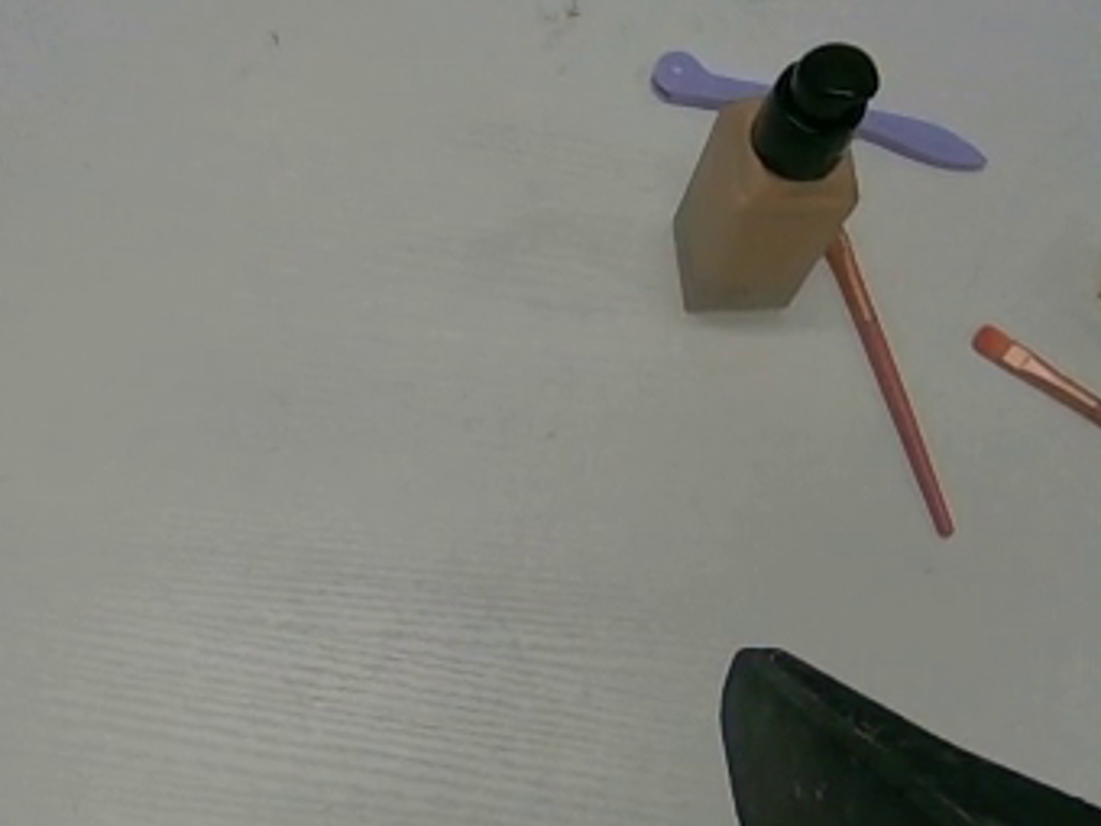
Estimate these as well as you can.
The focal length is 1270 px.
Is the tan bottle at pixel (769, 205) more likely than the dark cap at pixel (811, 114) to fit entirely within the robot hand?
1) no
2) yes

1

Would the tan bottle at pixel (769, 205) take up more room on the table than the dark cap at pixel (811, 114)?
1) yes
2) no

1

